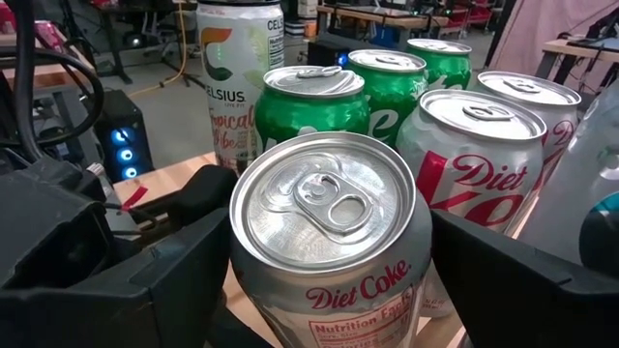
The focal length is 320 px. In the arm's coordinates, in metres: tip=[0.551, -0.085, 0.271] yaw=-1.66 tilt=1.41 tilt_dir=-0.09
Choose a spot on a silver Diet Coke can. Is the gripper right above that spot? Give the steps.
Silver Diet Coke can: at (329, 209)
Where the gripper would land: (337, 224)
Gap right in the image ≈ -0.005 m
Gap up in the image ≈ -0.012 m (measured parallel to the ground, though from here the point appears above the landing spot)
Image right, in the arm's axes = (cos(yaw), sin(yaw)) = (cos(-1.66), sin(-1.66)) = (-0.089, -0.996)
Image up, in the arm's axes = (-sin(yaw), cos(yaw)) = (0.996, -0.089)
Move = gap right × image right + gap up × image up = -0.005 × (-0.089, -0.996) + (-0.012) × (0.996, -0.089) = (-0.012, 0.006) m
Target = tip + move = (0.551, -0.085) + (-0.012, 0.006) = (0.539, -0.079) m
Distance to move = √((-0.012)² + 0.006²) = 0.013 m
Lined up (within 0.02 m)? 0.013 < 0.02, so yes
